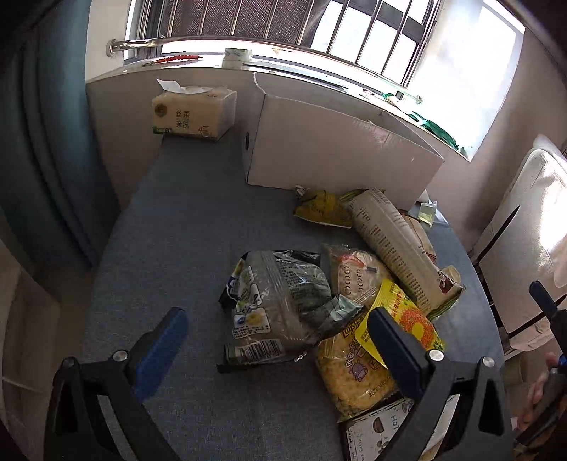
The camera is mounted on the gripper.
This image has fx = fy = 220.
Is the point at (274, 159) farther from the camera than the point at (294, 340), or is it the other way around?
the point at (274, 159)
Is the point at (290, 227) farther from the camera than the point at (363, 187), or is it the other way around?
the point at (363, 187)
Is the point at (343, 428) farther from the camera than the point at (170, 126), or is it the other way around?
the point at (170, 126)
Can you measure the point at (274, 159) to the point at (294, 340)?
0.20m
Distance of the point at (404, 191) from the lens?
0.30m
